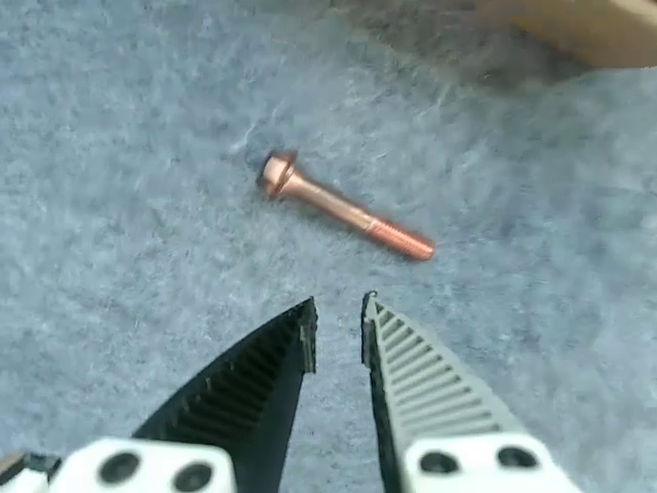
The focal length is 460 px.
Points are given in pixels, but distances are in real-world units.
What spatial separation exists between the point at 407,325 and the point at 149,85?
126mm

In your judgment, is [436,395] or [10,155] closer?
[436,395]

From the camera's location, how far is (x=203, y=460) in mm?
75

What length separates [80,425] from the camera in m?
0.20

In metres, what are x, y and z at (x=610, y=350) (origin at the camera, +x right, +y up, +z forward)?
(0.130, -0.049, 0.215)

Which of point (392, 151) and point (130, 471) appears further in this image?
point (392, 151)

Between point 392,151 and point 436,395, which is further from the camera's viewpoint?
point 392,151

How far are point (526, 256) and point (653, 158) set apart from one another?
0.216 ft

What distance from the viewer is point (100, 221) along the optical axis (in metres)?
0.18

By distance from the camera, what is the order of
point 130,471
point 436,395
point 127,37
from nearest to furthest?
point 130,471, point 436,395, point 127,37

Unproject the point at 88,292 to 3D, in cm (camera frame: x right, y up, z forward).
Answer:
(-9.6, -1.9, 18.7)

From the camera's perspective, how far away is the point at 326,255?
191 millimetres

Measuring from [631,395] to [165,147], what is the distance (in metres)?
0.24

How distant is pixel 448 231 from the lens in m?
0.19

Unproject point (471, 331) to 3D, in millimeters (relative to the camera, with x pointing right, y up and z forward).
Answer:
(63, -38, 206)

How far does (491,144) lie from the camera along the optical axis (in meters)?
0.19

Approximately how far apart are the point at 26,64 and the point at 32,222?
0.06 meters

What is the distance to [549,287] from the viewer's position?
0.669ft

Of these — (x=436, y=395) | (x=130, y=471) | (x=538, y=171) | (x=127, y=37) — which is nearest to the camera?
(x=130, y=471)

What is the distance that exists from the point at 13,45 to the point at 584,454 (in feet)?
0.99

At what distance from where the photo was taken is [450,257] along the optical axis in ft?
0.65

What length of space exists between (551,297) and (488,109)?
0.286 ft

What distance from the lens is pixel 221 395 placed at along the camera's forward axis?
9.5cm
